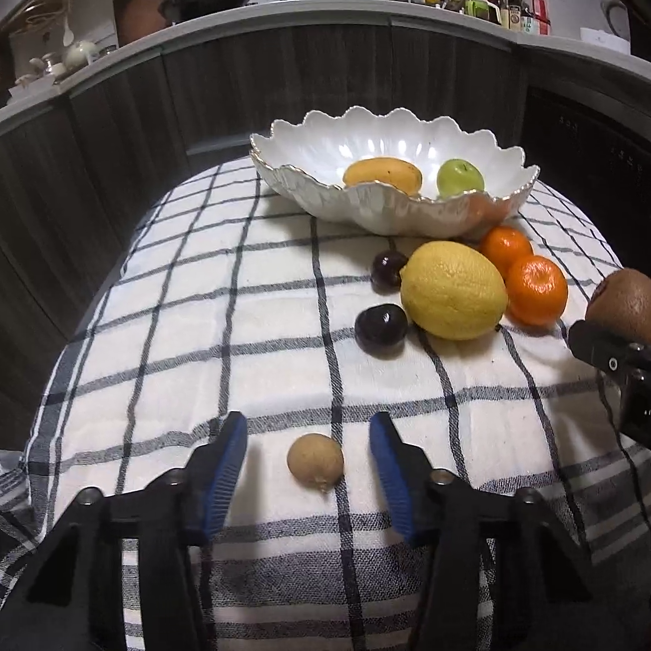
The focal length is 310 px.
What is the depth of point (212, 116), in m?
0.66
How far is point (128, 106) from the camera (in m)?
0.58
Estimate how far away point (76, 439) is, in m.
0.14
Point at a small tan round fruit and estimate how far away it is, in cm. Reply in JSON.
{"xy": [315, 460], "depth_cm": 11.3}
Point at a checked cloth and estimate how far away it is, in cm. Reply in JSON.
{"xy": [211, 320], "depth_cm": 19.3}
